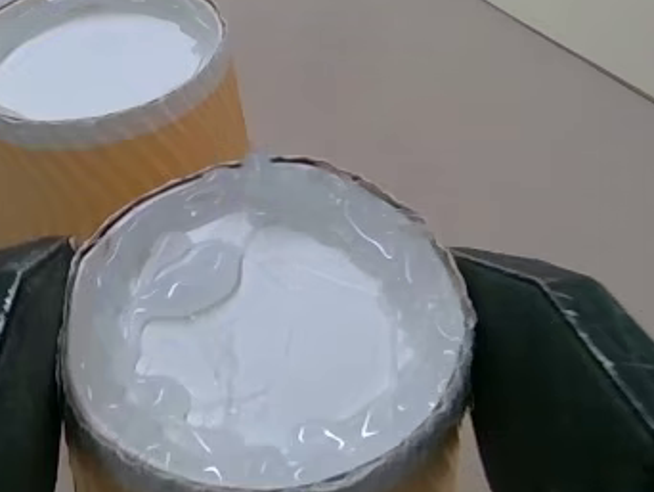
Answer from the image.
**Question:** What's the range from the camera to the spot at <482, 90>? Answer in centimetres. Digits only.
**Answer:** 28.8

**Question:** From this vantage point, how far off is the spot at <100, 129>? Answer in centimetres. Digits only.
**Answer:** 13.1

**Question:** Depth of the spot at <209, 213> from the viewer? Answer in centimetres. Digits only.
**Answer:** 10.5

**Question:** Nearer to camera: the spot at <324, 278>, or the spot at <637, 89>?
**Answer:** spot at <324, 278>

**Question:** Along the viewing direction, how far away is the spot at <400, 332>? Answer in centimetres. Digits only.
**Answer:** 9.1

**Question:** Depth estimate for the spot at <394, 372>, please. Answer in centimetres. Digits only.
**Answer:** 8.7

